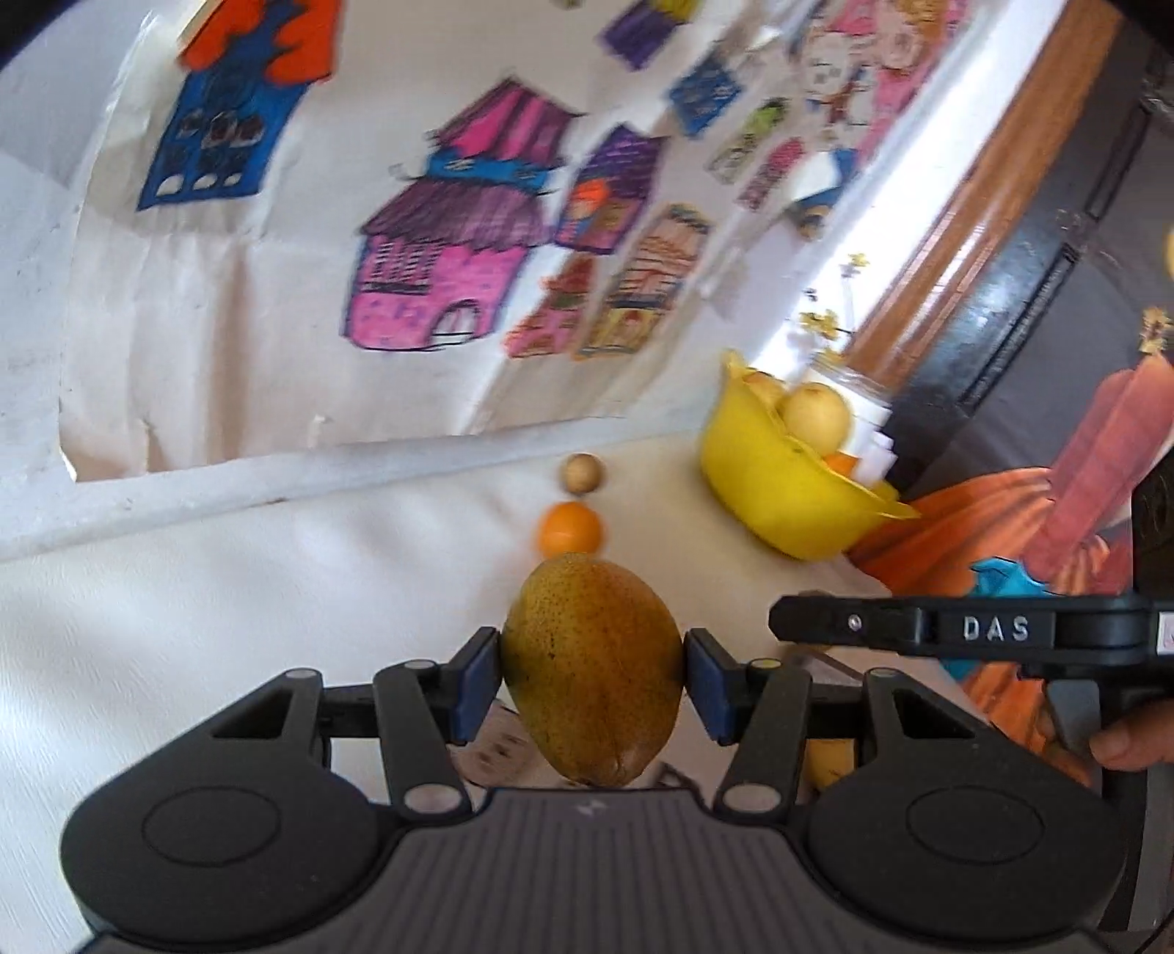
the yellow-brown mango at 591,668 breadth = 2.0 inches
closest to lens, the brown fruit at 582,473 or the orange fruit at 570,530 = the orange fruit
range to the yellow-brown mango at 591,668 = 4.9 inches
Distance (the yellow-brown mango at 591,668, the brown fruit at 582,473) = 8.5 inches
